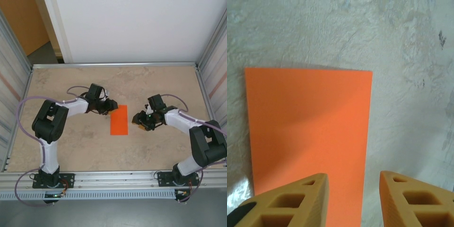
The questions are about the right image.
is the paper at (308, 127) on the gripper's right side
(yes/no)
no

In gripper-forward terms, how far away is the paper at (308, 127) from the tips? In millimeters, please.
The paper at (308, 127): 29 mm.

